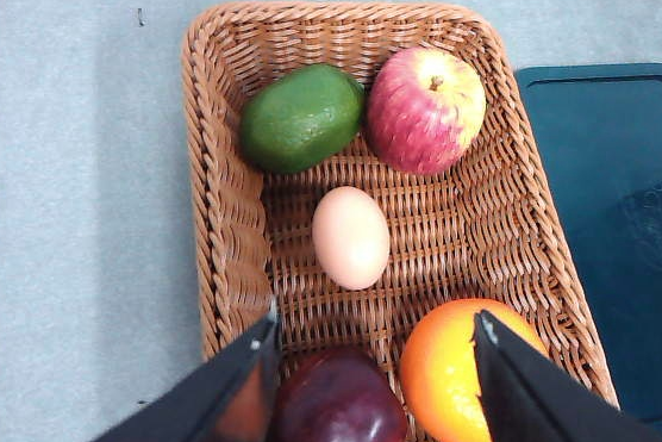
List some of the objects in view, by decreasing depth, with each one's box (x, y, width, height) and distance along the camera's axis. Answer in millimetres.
green avocado: [239, 64, 125, 109]; 302 mm
red yellow apple: [367, 48, 119, 126]; 301 mm
brown egg: [312, 186, 77, 104]; 297 mm

